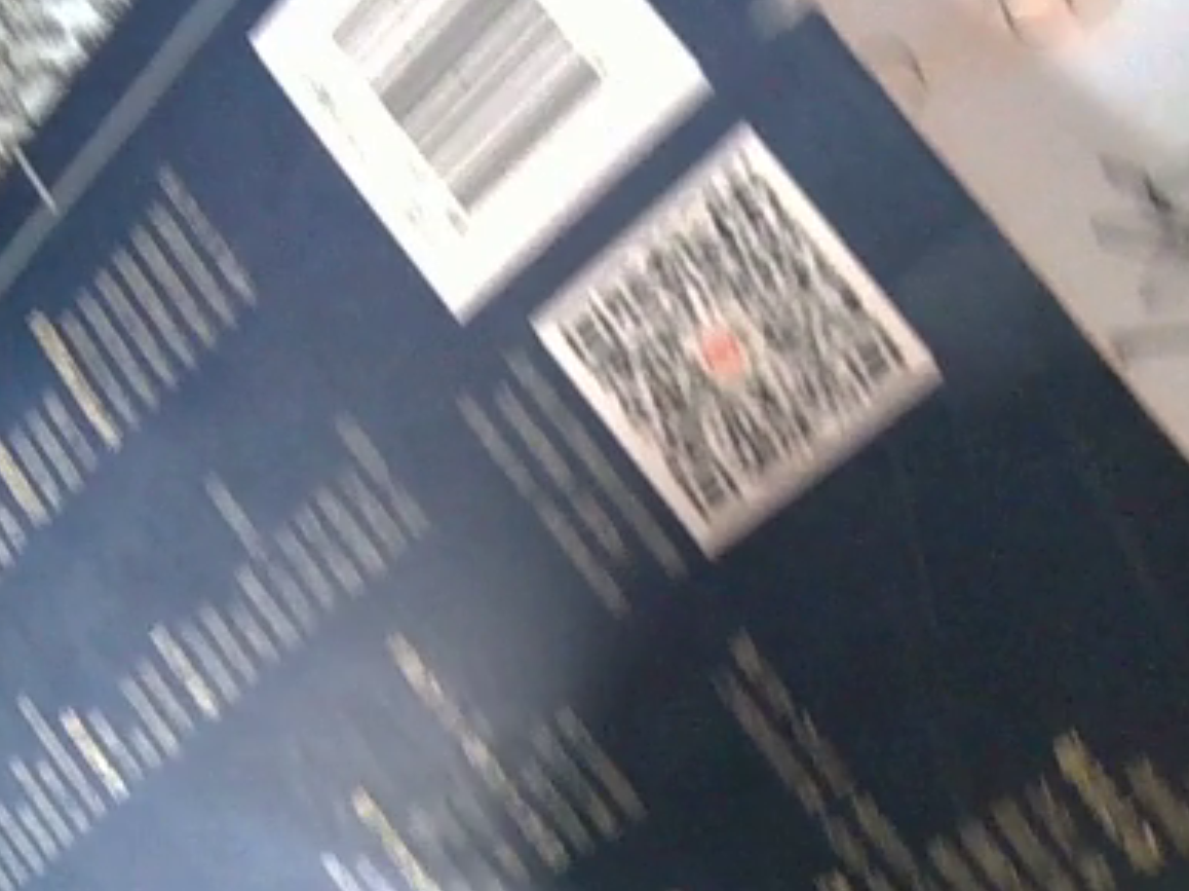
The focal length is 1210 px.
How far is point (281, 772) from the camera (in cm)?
12.5
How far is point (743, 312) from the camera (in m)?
0.10
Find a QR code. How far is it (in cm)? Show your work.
Position in the image: (728, 337)
Endpoints: (635, 225), (830, 467)
Apparent size = sqrt((830 - 635)**2 + (467 - 225)**2) = 311 px
Actual size ~ 2.7 cm
Depth = focal length * actual size / apparent size = 1210 * 2.7 / 311 = 10.5 cm
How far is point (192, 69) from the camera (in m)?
0.12
